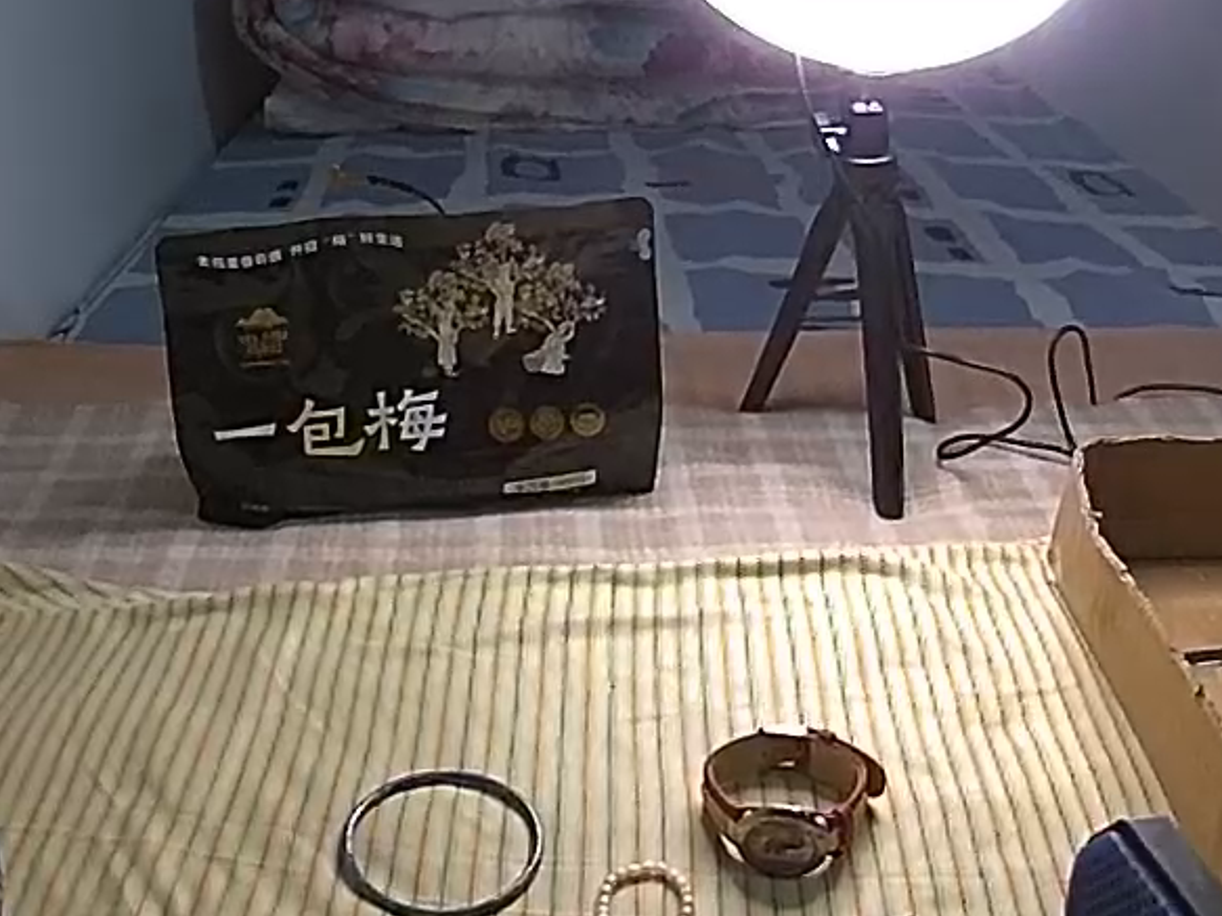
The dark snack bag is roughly 144 mm across.
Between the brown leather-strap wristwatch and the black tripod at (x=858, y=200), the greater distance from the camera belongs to the black tripod.
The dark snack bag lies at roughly 608 mm from the camera.
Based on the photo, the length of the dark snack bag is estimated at 232 mm.
